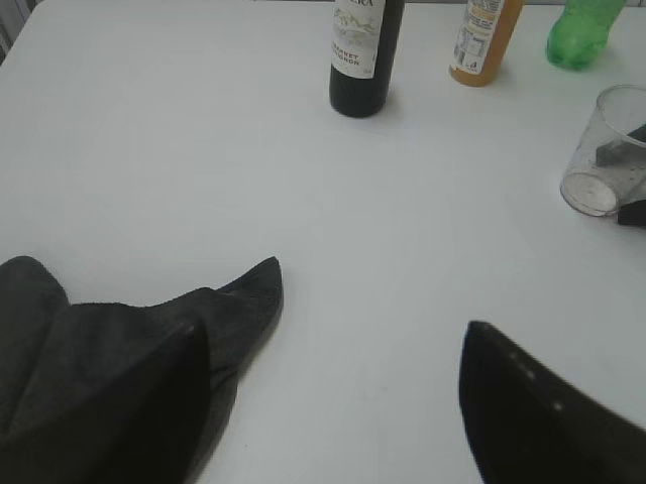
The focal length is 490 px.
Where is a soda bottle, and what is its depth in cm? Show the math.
Position in the image: (577, 40)
Edge pixels: (559, 19), (606, 39)
Size in the image = √((606 - 559)² + (39 - 19)²) = 51 px
Physical size ≈ 5.5 cm
Distance from the camera = focal length · physical size / size in the image = 490 · 5.5 / 51 = 52.8 cm
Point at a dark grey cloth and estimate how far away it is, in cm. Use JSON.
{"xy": [117, 392], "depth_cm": 8.6}
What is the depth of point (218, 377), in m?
0.29
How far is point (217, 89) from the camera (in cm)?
47.8
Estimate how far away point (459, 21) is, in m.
0.61
